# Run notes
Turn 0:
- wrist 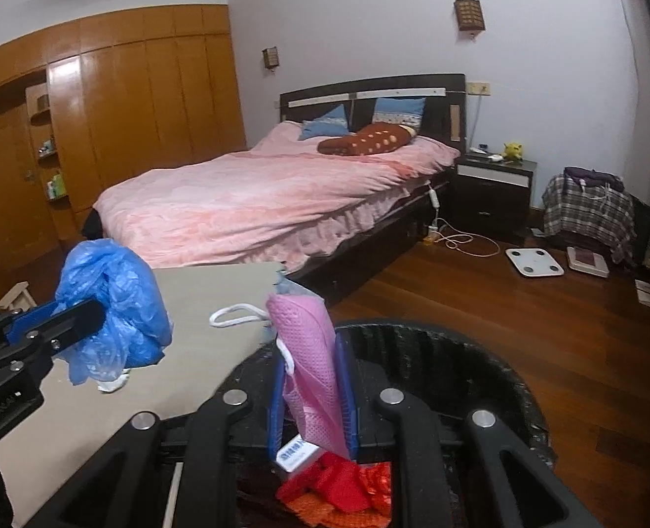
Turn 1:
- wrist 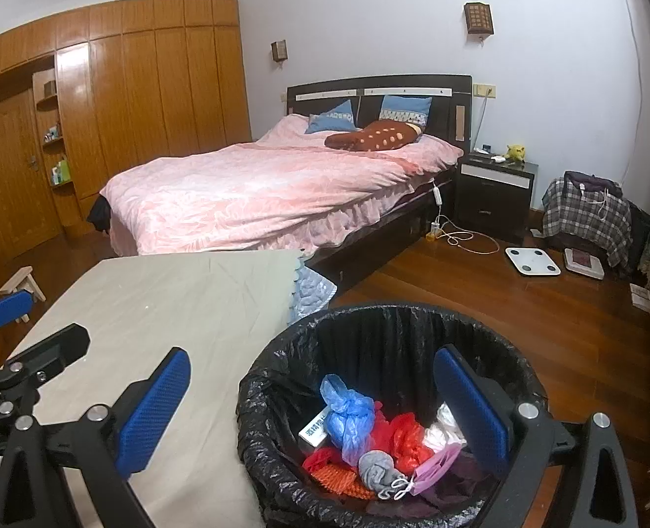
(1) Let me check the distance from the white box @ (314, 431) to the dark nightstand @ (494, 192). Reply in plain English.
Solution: roughly 174.3 cm
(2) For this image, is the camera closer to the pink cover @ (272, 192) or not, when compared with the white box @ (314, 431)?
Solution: no
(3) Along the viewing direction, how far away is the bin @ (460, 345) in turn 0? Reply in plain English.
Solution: About 33.5 cm.
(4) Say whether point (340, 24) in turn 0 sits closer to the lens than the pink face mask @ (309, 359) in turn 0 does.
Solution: no
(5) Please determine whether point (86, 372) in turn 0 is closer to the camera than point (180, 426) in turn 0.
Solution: no
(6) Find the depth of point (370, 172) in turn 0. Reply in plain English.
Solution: I'd estimate 130.1 cm.
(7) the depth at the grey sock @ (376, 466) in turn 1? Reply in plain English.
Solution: Looks like 31.6 cm.
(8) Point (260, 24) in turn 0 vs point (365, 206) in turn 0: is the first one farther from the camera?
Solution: yes
